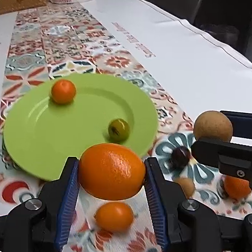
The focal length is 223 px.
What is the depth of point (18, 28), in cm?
71.1
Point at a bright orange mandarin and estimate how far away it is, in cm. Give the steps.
Pixel: (62, 91)
Opposite edges: (59, 105), (66, 79)
Size in the image = √((66 - 59)² + (105 - 79)²) = 27 px
Real size ≈ 4.2 cm
Depth = focal length · real size / size in the image = 223 · 4.2 / 27 = 34.7 cm
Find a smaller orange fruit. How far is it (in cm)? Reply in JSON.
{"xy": [114, 216], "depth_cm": 19.4}
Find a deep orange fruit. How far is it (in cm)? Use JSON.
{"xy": [112, 171], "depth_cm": 10.4}
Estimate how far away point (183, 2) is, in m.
0.759
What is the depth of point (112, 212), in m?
0.196
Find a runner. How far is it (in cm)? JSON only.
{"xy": [63, 42], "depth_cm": 58.4}
